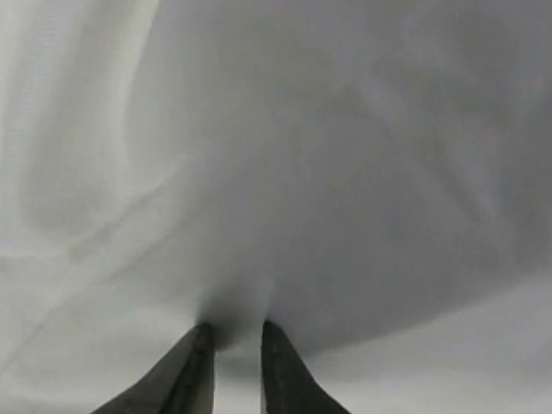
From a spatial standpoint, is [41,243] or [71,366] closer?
[41,243]

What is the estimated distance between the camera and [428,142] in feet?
0.378

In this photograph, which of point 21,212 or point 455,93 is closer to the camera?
point 455,93

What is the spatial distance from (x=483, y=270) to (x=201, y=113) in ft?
0.208

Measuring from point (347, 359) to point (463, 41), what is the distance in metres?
0.078

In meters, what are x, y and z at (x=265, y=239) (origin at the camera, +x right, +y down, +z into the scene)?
(-0.002, 0.007, 0.130)

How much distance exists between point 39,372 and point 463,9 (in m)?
0.127

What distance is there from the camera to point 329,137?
11.6 centimetres

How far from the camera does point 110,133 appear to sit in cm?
11.9

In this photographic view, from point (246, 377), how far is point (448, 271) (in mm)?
55

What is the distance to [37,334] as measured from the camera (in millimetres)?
152

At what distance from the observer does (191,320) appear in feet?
0.477

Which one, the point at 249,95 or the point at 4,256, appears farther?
the point at 4,256

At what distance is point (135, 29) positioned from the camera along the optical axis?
10.7 centimetres

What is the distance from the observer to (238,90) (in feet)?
0.368

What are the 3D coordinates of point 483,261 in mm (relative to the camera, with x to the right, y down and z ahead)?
(41, 11, 130)

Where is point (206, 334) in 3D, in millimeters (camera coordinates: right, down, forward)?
(-15, 26, 136)

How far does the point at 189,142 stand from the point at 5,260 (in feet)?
0.170

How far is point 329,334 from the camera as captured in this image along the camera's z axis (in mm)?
146

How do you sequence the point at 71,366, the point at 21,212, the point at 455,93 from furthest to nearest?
the point at 71,366 → the point at 21,212 → the point at 455,93

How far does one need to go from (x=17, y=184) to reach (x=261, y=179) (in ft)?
0.155

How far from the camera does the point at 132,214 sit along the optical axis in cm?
12.9

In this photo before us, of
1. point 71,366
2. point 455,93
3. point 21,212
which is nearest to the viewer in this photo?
point 455,93
